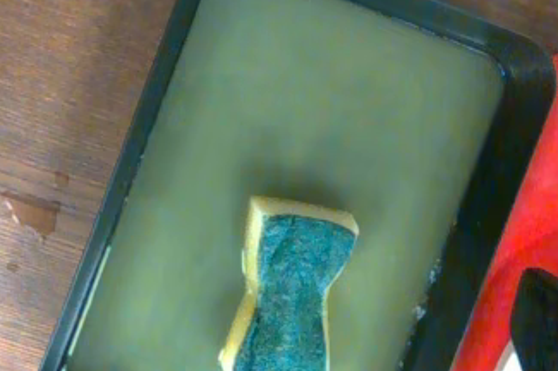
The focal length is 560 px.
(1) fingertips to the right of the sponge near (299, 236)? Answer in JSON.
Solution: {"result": false}
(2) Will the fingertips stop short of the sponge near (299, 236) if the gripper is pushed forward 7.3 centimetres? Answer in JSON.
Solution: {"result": true}
